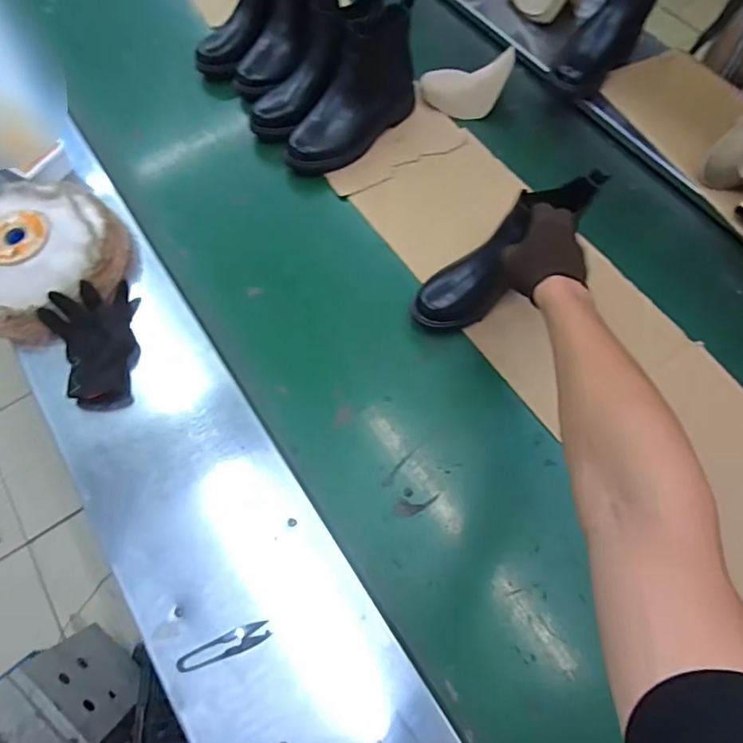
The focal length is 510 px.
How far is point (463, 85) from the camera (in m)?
0.829
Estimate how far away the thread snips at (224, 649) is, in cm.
56.1
